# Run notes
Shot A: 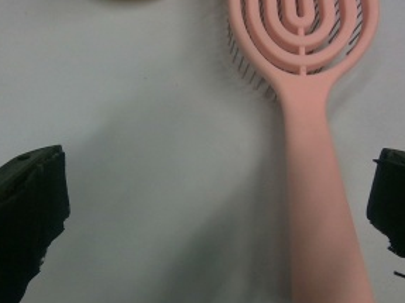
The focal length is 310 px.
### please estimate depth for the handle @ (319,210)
Maybe 127 mm.

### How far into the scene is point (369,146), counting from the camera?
Maybe 165 mm.

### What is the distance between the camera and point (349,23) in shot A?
About 148 mm from the camera.

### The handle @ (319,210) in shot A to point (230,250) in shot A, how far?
Roughly 47 mm in a straight line.

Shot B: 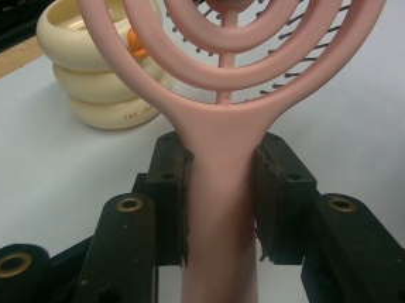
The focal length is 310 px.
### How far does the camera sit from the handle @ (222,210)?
It's 87 mm away.

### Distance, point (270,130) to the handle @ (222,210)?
Around 205 mm, point to point.

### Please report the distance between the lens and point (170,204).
I'd estimate 73 mm.

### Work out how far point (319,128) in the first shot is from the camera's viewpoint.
Around 142 mm.

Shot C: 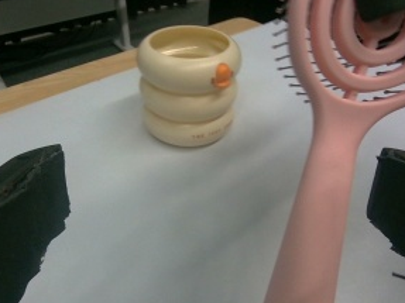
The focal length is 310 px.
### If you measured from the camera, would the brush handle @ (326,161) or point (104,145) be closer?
The brush handle @ (326,161), I think.

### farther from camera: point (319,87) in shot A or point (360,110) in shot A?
Point (360,110) in shot A lies farther out.

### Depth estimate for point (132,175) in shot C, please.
I'd estimate 296 mm.

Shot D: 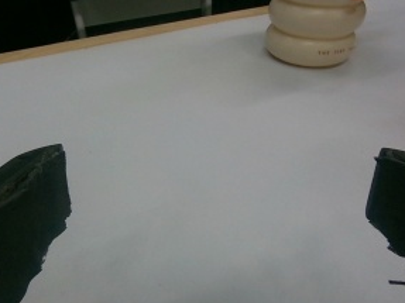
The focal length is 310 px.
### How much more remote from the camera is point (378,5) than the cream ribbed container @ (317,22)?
Estimated 224 mm.

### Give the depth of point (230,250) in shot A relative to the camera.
Around 149 mm.

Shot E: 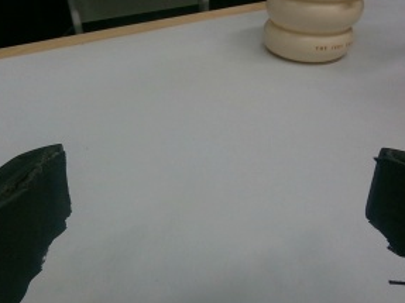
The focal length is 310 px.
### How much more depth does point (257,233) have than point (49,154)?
Close to 101 mm.

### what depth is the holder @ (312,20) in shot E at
315 mm or so.

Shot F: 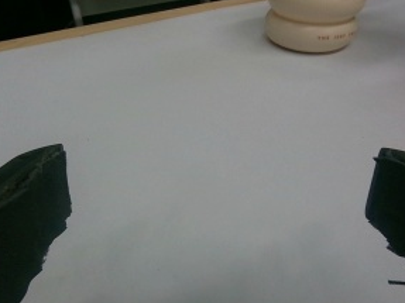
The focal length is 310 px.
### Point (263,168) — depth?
It's roughly 211 mm from the lens.

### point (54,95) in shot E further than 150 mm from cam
yes

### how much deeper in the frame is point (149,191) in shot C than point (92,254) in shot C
48 mm.

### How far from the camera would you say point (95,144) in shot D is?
243 mm from the camera.

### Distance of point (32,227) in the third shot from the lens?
It's 69 mm away.

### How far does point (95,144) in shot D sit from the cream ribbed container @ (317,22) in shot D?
250 mm or so.

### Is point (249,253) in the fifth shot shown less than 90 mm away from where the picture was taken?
no

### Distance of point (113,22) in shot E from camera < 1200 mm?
no

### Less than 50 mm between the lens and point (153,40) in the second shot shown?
no

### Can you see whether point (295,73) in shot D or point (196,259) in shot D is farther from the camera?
Point (295,73) in shot D is further.

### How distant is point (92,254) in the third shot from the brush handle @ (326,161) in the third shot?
188 mm or so.

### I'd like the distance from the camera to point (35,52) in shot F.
Depth: 353 mm.

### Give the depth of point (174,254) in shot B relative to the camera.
Around 78 mm.

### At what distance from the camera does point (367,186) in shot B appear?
Its depth is about 239 mm.

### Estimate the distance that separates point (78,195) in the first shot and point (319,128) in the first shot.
Approximately 122 mm.

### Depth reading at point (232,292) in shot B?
Around 91 mm.

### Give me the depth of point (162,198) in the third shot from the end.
Depth: 201 mm.

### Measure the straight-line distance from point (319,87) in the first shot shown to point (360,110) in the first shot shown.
Around 40 mm.

